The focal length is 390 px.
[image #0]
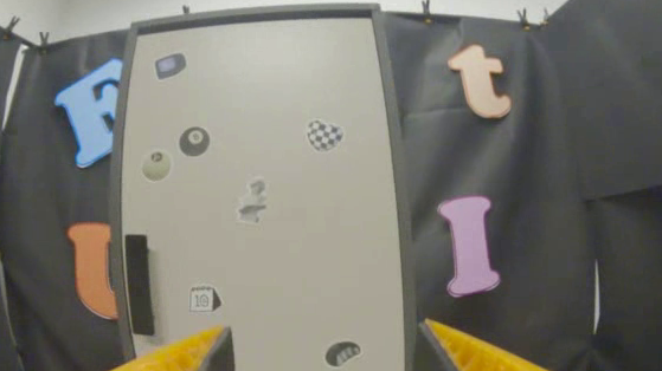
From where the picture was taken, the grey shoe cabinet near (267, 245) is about 18.2in away.
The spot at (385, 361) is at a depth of 17.6in.
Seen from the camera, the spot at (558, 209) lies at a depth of 41.5in.
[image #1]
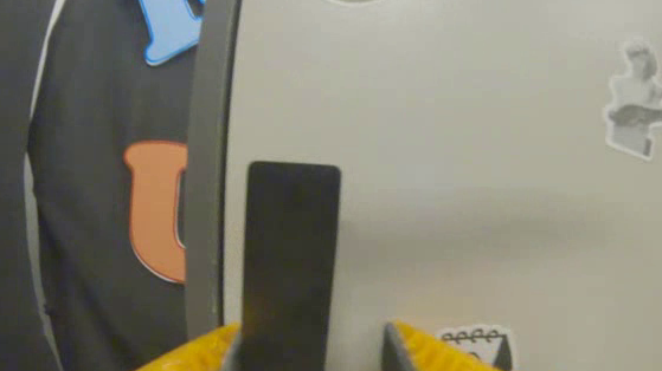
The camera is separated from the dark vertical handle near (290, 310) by 5.0in.
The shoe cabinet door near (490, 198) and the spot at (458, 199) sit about 0.5in from each other.
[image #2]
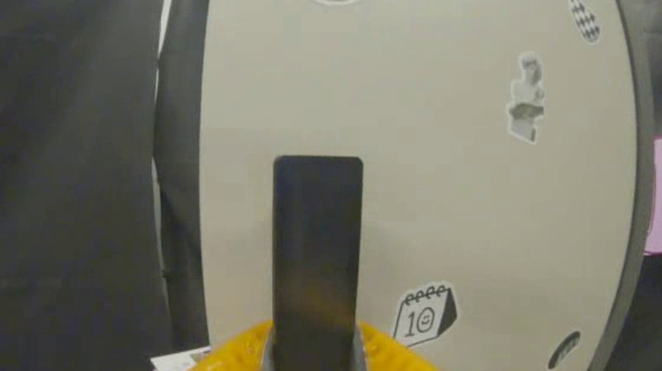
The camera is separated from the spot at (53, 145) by 29.7in.
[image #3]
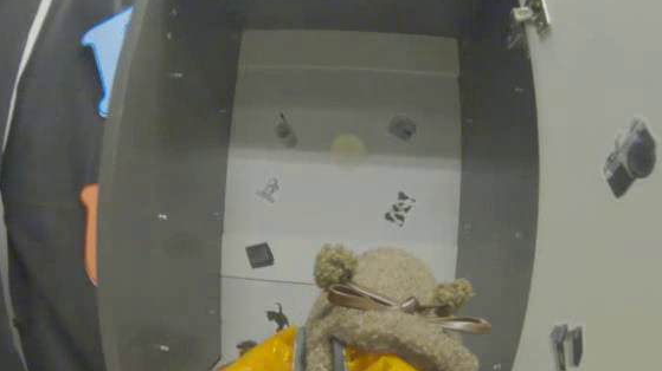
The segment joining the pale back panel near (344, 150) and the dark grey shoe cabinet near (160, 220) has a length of 11.5in.
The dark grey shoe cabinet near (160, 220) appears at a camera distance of 14.2in.
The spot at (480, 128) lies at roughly 18.4in from the camera.
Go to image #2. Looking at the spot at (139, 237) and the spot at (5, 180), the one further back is the spot at (139, 237).
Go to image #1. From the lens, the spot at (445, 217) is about 6.1in away.
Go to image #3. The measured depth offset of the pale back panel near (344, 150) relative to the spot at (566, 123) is 12.3in.
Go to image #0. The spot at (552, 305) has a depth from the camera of 39.4in.
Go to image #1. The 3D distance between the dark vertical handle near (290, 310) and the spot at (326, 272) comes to 0.8in.
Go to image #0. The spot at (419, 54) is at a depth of 45.4in.
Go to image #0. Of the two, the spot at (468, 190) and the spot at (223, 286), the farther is the spot at (468, 190).
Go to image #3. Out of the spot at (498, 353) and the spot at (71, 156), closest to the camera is the spot at (498, 353).
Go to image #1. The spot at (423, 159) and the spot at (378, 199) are 1.0in apart.
